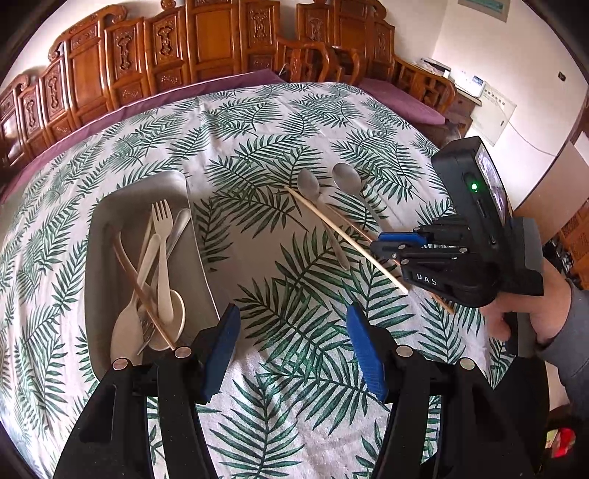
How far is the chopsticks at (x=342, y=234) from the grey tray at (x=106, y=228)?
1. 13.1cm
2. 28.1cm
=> 2
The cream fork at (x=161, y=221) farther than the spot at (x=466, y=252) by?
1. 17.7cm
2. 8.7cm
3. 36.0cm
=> 2
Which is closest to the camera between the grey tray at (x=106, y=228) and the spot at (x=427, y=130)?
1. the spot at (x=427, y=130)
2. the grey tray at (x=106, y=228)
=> 2
